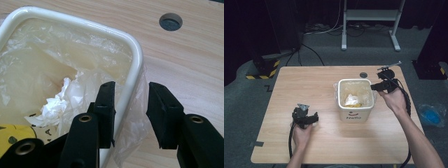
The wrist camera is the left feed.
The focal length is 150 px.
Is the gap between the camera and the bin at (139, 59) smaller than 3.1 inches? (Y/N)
N
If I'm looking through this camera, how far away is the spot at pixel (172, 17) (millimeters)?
Depth: 332 millimeters.
